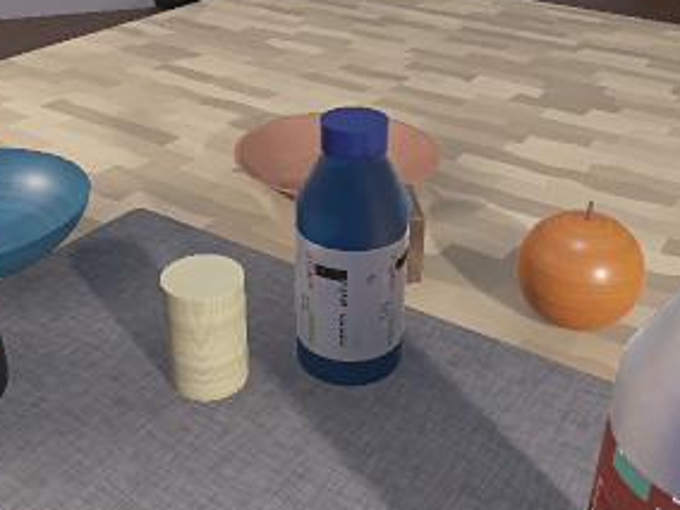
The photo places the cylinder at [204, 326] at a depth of fourteen inches.
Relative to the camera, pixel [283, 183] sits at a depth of twenty-three inches.
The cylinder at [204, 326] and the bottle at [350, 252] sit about three inches from each other.
